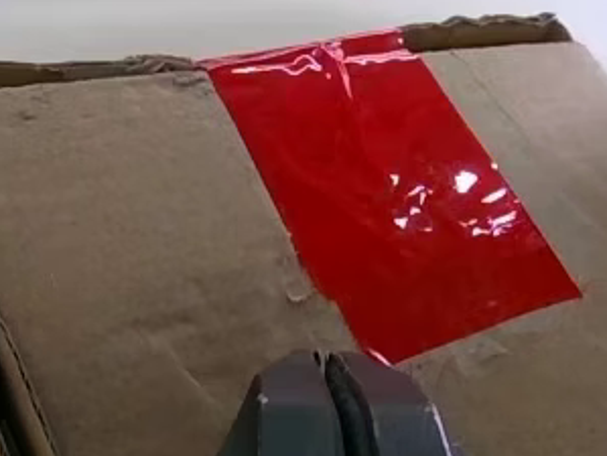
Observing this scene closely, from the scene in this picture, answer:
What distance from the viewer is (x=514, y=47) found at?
179 millimetres

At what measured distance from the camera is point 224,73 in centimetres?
14.1

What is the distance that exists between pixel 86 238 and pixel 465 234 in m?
0.06

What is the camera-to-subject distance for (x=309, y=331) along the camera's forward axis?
0.369ft

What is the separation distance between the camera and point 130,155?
0.399ft

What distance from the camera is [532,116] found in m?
0.16

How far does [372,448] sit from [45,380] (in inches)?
1.83

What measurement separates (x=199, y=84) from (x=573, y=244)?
70 millimetres

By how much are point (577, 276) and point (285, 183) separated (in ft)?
0.17

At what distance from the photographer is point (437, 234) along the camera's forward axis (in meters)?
0.13

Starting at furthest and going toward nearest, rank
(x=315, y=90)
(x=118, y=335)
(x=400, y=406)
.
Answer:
(x=315, y=90) → (x=118, y=335) → (x=400, y=406)

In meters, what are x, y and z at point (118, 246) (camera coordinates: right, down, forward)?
(-0.025, 0.003, 0.110)

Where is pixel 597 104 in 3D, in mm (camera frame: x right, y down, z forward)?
(61, -25, 172)

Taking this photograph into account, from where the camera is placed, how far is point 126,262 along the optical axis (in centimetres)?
10.9

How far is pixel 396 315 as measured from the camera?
0.394 ft

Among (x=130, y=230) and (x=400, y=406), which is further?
(x=130, y=230)

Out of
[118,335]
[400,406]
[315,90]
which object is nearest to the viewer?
[400,406]

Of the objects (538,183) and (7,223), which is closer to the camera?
(7,223)

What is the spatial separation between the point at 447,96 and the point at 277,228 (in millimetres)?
53

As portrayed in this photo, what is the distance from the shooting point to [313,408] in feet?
0.24

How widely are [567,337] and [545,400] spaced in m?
0.01

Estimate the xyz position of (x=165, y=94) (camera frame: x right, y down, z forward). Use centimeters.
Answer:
(-2.2, -2.2, 13.3)

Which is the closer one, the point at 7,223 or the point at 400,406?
the point at 400,406
